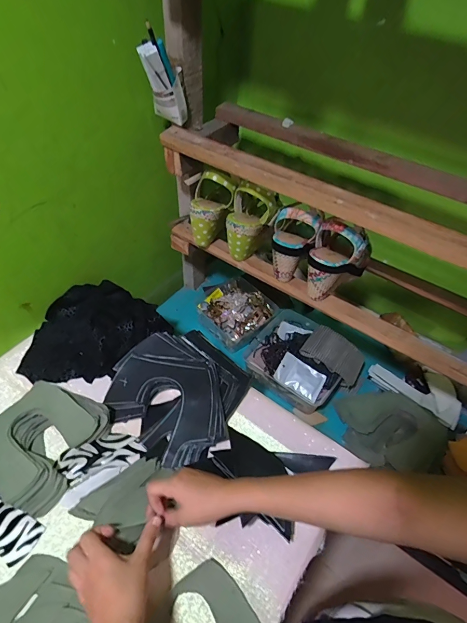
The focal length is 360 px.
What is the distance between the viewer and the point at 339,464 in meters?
0.56

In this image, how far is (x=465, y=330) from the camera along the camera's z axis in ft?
2.87

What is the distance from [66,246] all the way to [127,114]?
26.6 cm

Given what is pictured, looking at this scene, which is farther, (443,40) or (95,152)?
(95,152)

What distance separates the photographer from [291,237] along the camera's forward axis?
2.049 ft

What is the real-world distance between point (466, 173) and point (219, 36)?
1.894ft

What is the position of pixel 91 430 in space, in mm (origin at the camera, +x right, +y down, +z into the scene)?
(-221, 185, 553)

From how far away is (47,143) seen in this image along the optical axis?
54.8cm

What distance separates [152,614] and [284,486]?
0.23 meters

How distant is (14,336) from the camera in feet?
2.17

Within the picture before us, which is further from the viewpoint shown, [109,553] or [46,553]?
[46,553]

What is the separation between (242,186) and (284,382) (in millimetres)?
392

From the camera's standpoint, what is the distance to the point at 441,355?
580mm

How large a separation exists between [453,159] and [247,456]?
2.224 feet

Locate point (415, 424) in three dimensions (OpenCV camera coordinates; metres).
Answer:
(0.365, 0.227, 0.713)

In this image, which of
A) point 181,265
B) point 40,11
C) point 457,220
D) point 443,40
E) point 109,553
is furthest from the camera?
point 181,265

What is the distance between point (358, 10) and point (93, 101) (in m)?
0.52

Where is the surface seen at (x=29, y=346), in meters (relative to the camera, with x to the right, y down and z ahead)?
(-0.382, 0.065, 0.665)

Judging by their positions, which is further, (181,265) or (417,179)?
(181,265)

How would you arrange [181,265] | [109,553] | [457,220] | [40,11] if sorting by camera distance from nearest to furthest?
[109,553]
[40,11]
[457,220]
[181,265]

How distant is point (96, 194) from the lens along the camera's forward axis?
2.221ft

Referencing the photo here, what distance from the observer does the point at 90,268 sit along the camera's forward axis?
0.75 meters

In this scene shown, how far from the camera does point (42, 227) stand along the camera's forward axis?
0.60 metres
